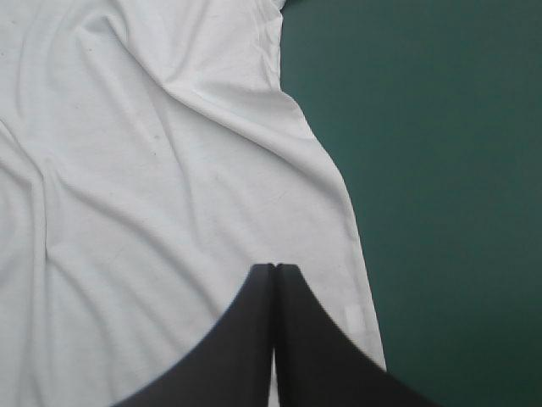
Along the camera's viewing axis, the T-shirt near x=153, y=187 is 13.5 inches out.
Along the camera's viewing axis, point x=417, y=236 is 13.1 inches out.
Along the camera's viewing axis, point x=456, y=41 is 14.1 inches out.
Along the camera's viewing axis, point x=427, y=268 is 12.9 inches out.
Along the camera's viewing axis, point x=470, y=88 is 13.8 inches out.
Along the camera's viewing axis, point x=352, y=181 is 13.4 inches out.
